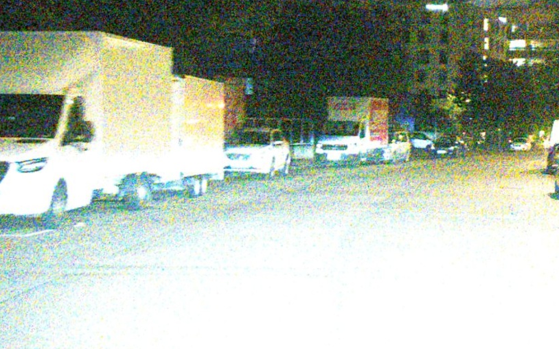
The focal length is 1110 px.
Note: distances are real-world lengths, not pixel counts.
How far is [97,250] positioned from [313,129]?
44126 mm

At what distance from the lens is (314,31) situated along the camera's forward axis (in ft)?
197

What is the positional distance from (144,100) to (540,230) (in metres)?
7.96

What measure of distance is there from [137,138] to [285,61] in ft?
129

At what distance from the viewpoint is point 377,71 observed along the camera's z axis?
59392mm

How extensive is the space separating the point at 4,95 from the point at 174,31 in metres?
17.1

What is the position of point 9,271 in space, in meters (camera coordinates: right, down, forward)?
(-3.00, 1.03, 12.73)

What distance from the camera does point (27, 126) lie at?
1954cm

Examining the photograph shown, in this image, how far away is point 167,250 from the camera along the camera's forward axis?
15.0 m

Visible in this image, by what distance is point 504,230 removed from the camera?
1911cm

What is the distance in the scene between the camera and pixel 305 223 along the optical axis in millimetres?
19851

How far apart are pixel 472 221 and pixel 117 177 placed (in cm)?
666

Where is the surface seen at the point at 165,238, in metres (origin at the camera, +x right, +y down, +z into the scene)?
(-1.70, 0.91, 16.84)

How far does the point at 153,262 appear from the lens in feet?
44.8

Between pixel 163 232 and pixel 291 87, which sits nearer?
pixel 163 232

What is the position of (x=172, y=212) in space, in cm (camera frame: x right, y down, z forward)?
(-211, 72, 2226)

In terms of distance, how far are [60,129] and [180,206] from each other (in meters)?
6.85

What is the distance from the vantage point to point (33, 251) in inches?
588

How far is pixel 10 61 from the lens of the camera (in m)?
19.1
